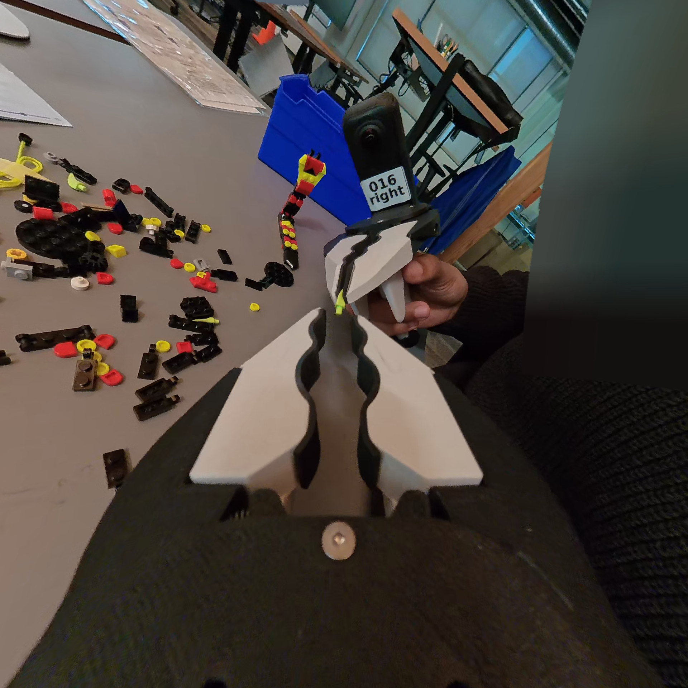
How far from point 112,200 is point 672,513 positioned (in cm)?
38.4

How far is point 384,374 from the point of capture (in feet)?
0.311

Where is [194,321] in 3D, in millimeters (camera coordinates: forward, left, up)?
(204, 106, 16)

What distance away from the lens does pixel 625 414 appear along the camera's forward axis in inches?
6.19

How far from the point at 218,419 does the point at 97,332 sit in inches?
5.66

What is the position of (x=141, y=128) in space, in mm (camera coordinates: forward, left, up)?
(306, 215, 228)

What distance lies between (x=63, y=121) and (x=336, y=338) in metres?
0.299

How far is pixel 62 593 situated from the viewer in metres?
0.108

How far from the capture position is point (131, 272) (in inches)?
7.98

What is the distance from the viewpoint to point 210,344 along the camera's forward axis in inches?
8.10

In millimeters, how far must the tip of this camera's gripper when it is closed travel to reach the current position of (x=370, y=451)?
90

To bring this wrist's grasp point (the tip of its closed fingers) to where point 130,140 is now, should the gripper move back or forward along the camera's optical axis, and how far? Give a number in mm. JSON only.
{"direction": "forward", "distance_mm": 131}

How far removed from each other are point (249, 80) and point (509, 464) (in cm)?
358.7

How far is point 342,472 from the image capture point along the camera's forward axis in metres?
0.211

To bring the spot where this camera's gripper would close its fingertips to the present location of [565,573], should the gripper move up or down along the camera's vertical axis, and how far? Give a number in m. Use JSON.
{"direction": "down", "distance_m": 0.054}

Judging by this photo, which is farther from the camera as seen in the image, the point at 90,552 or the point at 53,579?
the point at 53,579

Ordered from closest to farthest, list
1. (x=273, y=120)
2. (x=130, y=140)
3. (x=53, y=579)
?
(x=53, y=579) → (x=130, y=140) → (x=273, y=120)

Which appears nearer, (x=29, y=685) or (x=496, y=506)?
(x=29, y=685)

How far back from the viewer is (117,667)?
1.48 inches

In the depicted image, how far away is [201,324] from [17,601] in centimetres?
14.9

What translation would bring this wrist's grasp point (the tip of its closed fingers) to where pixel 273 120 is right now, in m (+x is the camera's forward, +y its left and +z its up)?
(0.246, 0.097, 0.294)

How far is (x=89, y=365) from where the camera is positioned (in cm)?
14.9

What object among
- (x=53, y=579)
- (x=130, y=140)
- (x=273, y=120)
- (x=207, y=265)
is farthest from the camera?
(x=273, y=120)

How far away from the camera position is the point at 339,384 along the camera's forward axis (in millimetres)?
264

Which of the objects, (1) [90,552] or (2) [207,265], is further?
(2) [207,265]

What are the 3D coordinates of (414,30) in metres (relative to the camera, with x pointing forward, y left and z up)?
(1.257, -0.305, 1.363)

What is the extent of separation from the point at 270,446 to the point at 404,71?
214.8 cm
